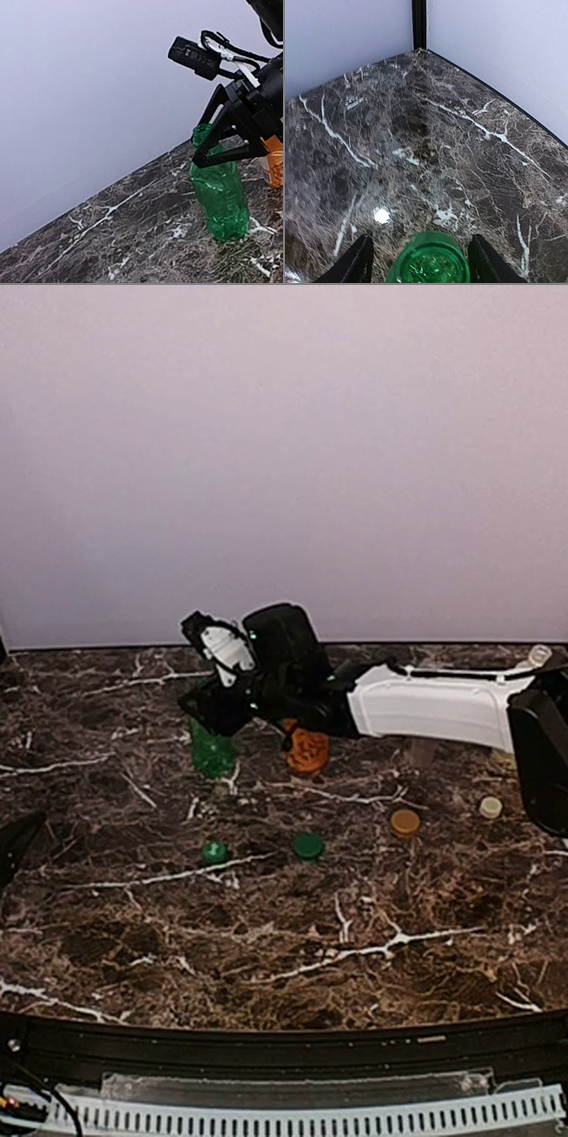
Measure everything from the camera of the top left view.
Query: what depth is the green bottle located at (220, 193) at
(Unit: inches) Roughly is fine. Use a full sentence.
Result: The distance between the lens and the green bottle located at (220, 193) is 14in.
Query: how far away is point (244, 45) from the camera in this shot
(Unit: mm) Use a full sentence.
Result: Point (244, 45) is at a depth of 802mm.
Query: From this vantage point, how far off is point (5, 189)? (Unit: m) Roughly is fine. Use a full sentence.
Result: Point (5, 189) lies at roughly 0.60m from the camera.
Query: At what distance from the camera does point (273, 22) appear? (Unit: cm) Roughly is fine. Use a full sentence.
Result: The range from the camera to point (273, 22) is 28cm.
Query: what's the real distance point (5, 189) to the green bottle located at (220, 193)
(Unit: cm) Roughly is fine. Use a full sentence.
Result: The distance separating point (5, 189) and the green bottle located at (220, 193) is roughly 43cm.
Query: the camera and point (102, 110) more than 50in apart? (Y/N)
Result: N
